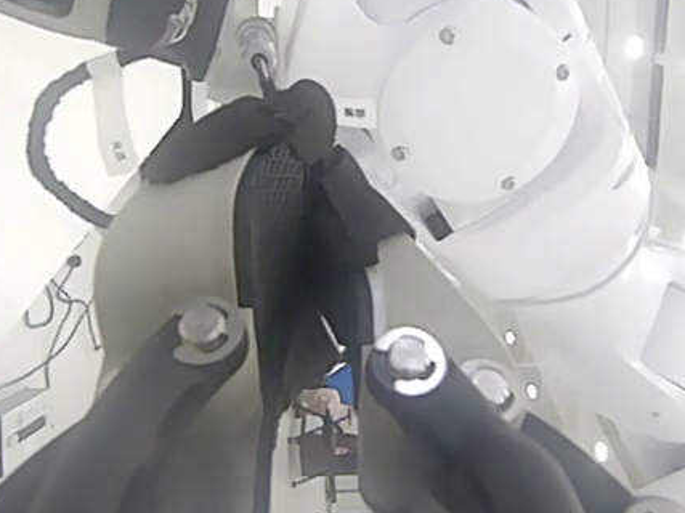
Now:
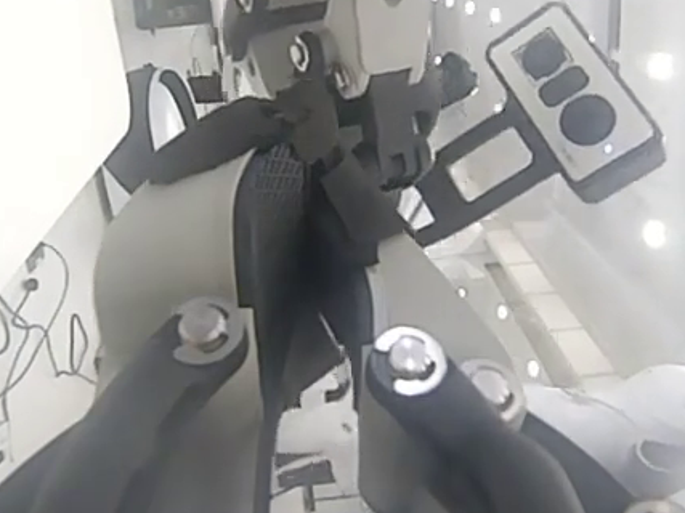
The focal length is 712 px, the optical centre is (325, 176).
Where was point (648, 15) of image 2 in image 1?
out of view
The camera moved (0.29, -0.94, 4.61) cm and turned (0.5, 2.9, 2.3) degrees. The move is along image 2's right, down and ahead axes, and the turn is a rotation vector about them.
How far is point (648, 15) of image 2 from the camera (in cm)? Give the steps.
Match in image 1: out of view, so can't triangulate
Depth ~ 577.9 cm
